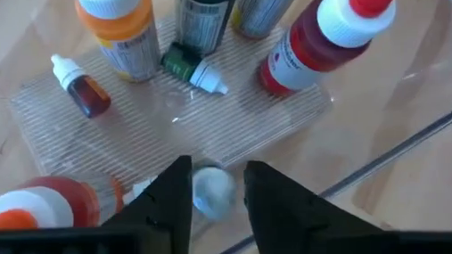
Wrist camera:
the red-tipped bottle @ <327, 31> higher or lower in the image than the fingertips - Higher
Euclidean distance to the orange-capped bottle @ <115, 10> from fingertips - 8.0 cm
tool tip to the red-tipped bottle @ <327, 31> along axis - 3.6 cm
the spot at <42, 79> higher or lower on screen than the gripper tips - Higher
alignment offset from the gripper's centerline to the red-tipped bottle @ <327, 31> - Right by 4.8 cm, up by 4.9 cm
